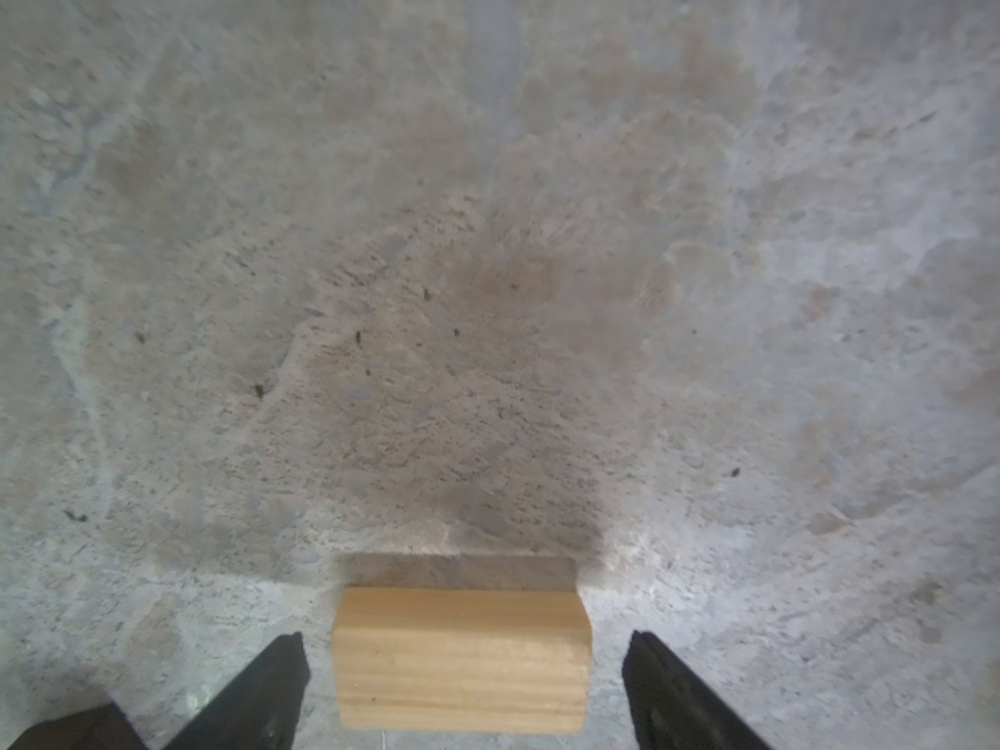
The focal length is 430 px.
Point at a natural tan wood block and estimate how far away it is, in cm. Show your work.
Position in the image: (446, 660)
Edges: (333, 657), (589, 663)
Span in pixels = sqrt((589 - 333)**2 + (663 - 657)**2) = 256 px
True span ~ 5.9 cm
Depth = focal length * true span / span in pixels = 430 * 5.9 / 256 = 9.9 cm
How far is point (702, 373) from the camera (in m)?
0.094
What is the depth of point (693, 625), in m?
0.112
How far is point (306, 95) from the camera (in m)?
0.080
